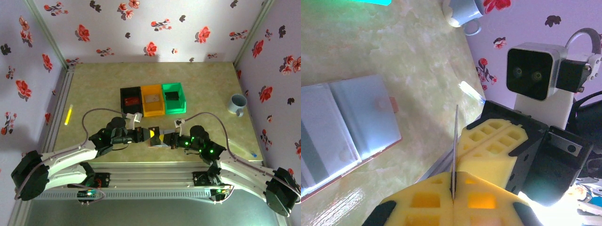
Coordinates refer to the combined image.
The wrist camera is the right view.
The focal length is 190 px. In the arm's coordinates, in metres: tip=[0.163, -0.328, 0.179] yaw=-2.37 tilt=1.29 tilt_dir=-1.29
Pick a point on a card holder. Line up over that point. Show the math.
Card holder: at (350, 127)
Spot straight below the gripper: (312, 186)
Error right in the picture ≈ 0.017 m
Error up in the picture ≈ 0.066 m
Picture right, in the arm's axes = (cos(yaw), sin(yaw)) = (cos(-2.37), sin(-2.37)) = (-0.717, -0.697)
Picture up, in the arm's axes = (-sin(yaw), cos(yaw)) = (0.697, -0.717)
Move = error right * picture right + error up * picture up = 0.017 * (-0.717, -0.697) + 0.066 * (0.697, -0.717) = (0.034, -0.059) m
Goal = tip + move = (0.163, -0.328) + (0.034, -0.059) = (0.197, -0.387) m
Length of the move = sqrt(0.034^2 + (-0.059)^2) = 0.068 m
Lined up already (within 0.02 m)? 0.068 >= 0.02, so no
